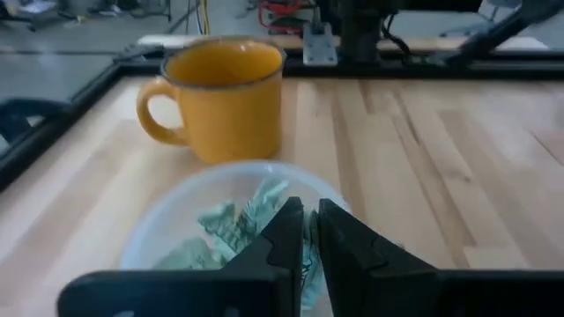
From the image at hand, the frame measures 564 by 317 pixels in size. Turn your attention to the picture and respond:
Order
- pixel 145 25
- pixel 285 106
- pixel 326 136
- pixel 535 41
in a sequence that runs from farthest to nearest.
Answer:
pixel 145 25 > pixel 535 41 > pixel 285 106 > pixel 326 136

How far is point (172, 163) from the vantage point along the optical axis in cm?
29.3

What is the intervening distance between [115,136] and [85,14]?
4103mm

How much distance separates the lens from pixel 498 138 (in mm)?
315

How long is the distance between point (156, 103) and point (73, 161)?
0.402 feet

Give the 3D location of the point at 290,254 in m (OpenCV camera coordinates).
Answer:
(0.001, 0.021, 0.064)

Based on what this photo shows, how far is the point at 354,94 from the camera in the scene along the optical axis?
392mm

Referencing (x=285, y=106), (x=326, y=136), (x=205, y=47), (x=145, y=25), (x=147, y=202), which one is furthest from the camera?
(x=145, y=25)

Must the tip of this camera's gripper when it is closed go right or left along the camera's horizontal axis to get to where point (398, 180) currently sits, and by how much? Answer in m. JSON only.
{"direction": "right", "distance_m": 0.099}

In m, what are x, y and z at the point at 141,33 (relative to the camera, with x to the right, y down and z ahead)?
(-1.536, -1.370, 3.037)

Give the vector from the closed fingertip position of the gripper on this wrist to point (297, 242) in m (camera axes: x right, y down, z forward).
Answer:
(-0.007, 0.001, -0.039)

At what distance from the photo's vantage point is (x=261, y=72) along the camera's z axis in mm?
286

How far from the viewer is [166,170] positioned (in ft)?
0.94

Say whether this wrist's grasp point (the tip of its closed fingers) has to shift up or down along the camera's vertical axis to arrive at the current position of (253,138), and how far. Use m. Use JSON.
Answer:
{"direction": "up", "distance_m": 0.040}

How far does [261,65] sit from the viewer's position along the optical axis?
0.28m

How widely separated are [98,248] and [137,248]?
4.96 inches

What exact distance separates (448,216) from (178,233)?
0.704ft

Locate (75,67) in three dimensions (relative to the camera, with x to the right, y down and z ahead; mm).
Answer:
(-1834, -825, 2475)

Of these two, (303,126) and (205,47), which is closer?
(205,47)

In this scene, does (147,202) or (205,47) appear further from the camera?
(205,47)

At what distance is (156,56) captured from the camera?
1.514 ft

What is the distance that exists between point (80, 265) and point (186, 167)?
0.385ft

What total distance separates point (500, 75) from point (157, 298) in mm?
519

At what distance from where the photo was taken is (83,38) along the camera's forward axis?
296.8 cm

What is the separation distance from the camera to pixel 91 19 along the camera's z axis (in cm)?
337.8

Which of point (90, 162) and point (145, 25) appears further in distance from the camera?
point (145, 25)

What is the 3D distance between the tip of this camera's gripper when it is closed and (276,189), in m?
0.05
